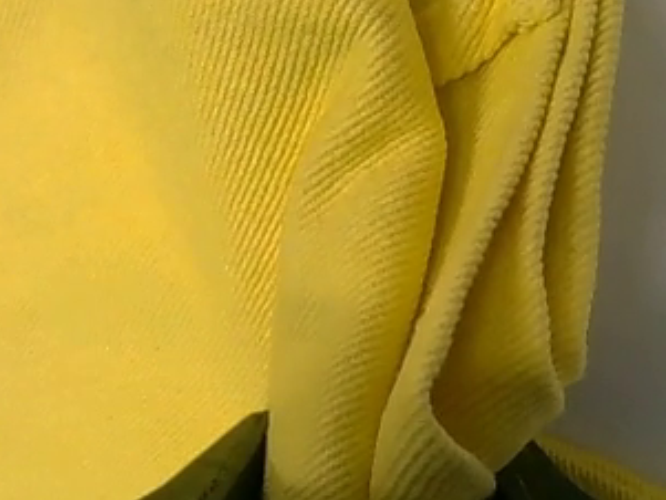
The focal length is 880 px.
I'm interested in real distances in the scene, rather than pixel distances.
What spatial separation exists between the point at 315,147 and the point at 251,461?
0.04 meters

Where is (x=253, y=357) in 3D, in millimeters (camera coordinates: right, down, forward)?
(-13, 19, 151)

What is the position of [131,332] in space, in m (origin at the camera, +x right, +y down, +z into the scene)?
(-0.040, 0.017, 0.178)

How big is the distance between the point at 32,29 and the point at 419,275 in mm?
114

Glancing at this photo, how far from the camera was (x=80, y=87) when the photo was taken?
0.18m

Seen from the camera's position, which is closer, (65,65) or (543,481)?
(543,481)

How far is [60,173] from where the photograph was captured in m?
0.18

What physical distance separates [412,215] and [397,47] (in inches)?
0.87

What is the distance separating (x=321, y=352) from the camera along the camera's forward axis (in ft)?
0.35

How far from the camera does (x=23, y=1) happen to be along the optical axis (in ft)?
0.60

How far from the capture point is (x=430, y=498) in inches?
4.09

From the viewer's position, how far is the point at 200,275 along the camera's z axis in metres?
0.16

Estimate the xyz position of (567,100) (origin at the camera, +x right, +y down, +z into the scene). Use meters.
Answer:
(0.030, -0.019, 0.110)

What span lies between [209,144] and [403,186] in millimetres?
38

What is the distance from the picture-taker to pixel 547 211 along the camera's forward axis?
11.2cm

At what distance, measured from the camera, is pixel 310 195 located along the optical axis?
113mm

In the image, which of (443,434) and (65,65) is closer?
(443,434)

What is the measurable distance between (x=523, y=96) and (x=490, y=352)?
3.3 centimetres

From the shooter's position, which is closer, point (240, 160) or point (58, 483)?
point (240, 160)

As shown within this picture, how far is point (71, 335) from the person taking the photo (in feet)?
0.62
